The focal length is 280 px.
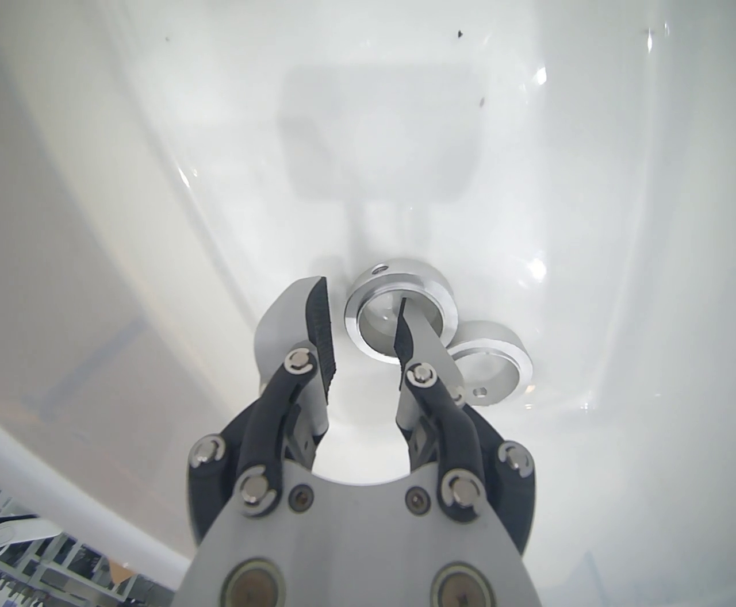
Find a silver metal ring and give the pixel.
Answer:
(397, 276)

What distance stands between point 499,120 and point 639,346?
129mm

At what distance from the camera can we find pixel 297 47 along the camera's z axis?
8.4 centimetres

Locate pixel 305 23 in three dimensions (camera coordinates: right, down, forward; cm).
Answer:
(-1.7, -8.9, 8.0)

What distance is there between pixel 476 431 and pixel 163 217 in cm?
15.0

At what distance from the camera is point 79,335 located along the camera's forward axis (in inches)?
4.65

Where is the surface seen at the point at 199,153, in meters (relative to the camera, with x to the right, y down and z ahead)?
(-0.062, -0.060, 0.104)

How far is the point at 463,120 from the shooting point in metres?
0.090

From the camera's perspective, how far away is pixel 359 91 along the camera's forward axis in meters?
0.089

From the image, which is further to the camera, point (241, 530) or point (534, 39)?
point (534, 39)

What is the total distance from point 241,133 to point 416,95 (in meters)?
0.064

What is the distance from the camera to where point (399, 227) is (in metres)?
0.112

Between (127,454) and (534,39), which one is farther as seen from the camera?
(127,454)

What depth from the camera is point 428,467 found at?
0.064 metres

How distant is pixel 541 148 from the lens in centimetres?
9.1

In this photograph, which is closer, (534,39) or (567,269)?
(534,39)

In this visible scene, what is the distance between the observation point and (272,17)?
8.0 centimetres

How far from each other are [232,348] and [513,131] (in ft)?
0.548
